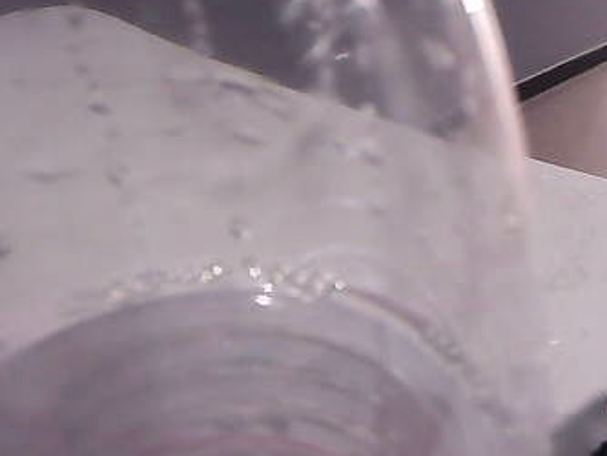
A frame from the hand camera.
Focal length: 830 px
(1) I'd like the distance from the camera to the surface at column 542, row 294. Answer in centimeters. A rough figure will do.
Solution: I'd estimate 30 centimeters.
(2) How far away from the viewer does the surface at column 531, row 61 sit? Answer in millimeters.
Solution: 2164 millimeters or so.
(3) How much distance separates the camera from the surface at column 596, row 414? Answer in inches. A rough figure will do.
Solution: 10 inches or so.
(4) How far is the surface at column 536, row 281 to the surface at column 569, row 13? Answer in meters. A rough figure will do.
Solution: Estimated: 2.07 meters.
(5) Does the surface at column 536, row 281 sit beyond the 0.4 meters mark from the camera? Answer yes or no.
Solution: no
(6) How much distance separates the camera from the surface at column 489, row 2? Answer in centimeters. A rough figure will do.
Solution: About 195 centimeters.
